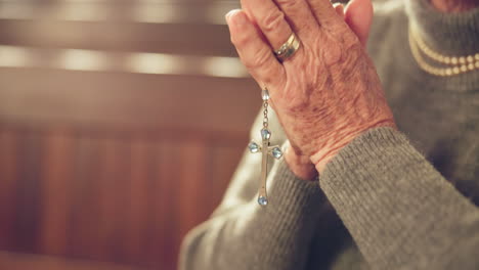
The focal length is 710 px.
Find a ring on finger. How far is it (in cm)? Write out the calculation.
Location: (288, 48)
Opposite edges: (278, 59), (297, 37)
Apparent size = √((297 − 278)² + (59 − 37)²) = 29 px
True size ≈ 1.9 cm
Depth = focal length × true size / apparent size = 710 × 1.9 / 29 = 46.5 cm
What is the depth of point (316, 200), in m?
0.538
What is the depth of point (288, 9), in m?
0.456
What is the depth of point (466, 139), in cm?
51.7
